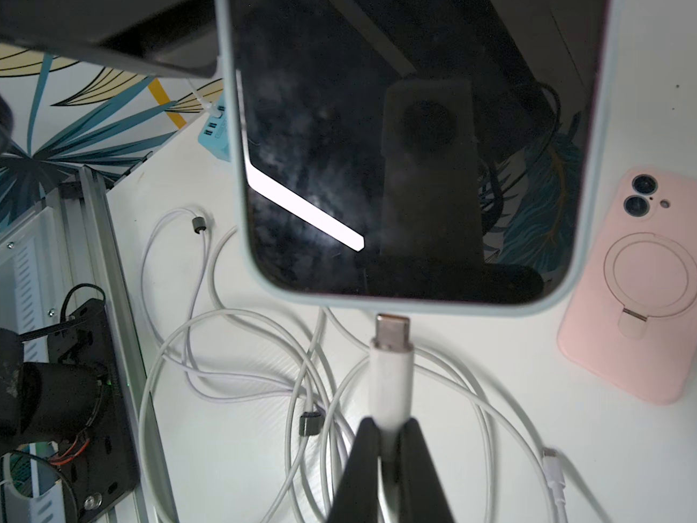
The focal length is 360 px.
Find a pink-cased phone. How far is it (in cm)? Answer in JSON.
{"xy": [632, 324], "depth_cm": 24.8}
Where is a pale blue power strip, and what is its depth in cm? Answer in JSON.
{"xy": [215, 142], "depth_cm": 40.8}
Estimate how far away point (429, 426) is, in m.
0.27
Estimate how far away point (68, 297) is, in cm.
39.7
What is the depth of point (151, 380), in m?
0.35
